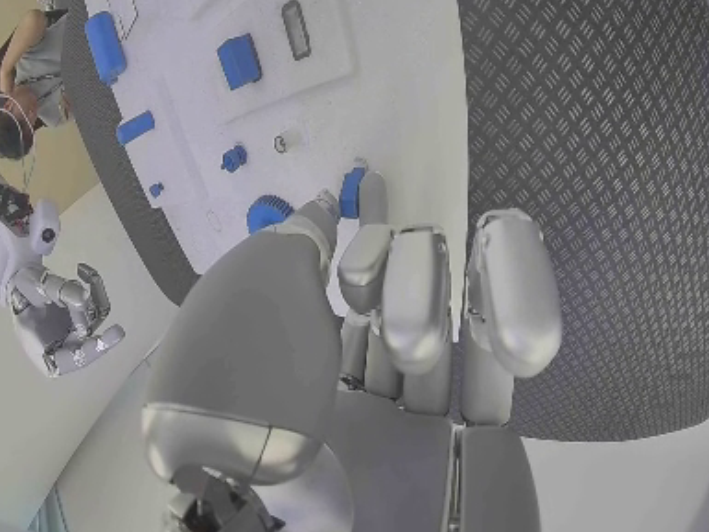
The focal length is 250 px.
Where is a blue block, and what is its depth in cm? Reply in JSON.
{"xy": [238, 57], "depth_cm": 11.7}
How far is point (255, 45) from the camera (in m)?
0.12
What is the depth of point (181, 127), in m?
0.20
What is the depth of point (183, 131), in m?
0.21
